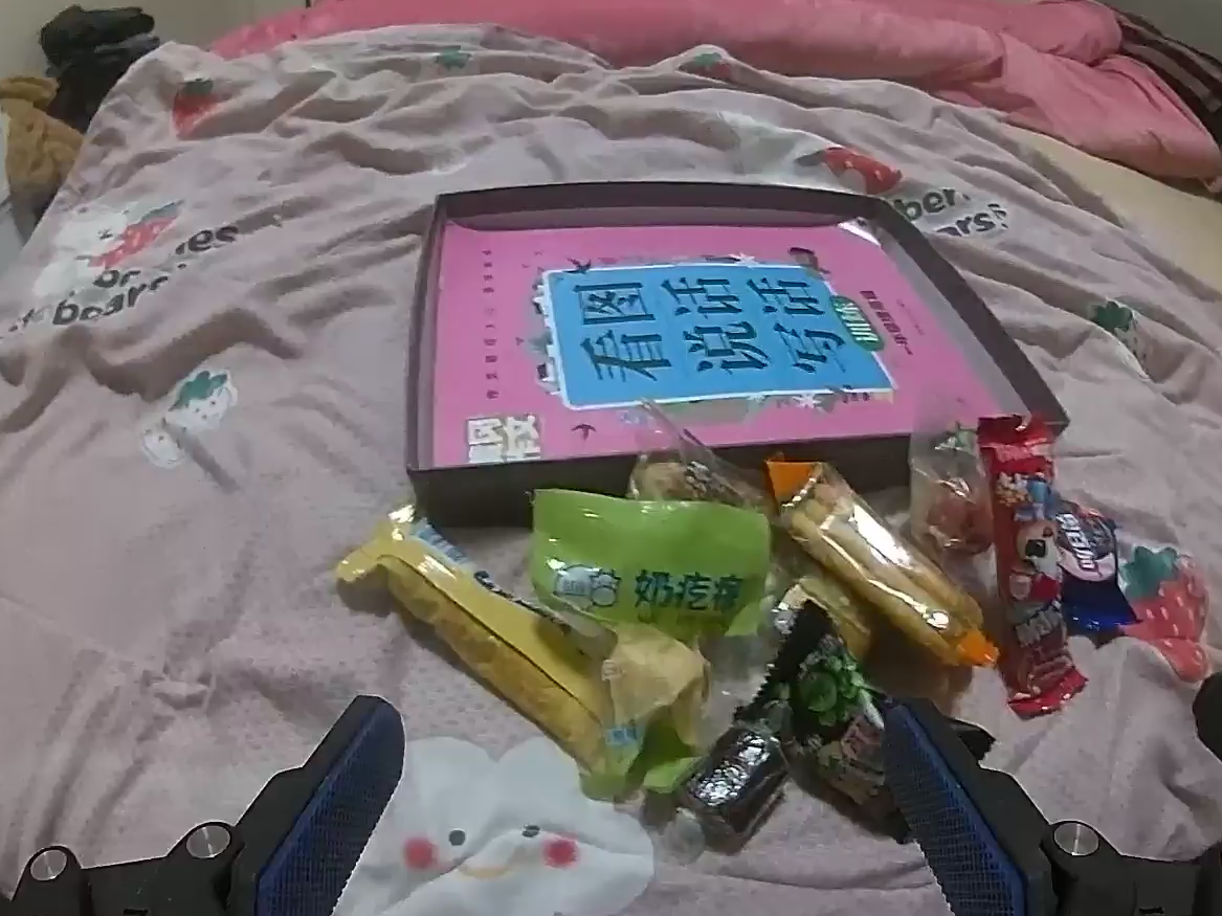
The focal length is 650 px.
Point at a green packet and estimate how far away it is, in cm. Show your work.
Position in the image: (651, 567)
Edge pixels: (528, 559), (767, 579)
Apparent size = sqrt((767 - 528)^2 + (579 - 559)^2) = 240 px
Real size: about 7.7 cm
Distance from the camera = focal length * real size / apparent size = 650 * 7.7 / 240 = 20.9 cm
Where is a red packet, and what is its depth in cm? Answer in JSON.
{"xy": [1027, 563], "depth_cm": 20.0}
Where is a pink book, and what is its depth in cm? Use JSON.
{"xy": [663, 334], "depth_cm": 31.4}
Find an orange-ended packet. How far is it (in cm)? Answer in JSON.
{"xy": [881, 567], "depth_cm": 21.1}
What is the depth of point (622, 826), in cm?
18.3
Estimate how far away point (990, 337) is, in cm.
32.0
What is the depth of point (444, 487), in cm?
22.0
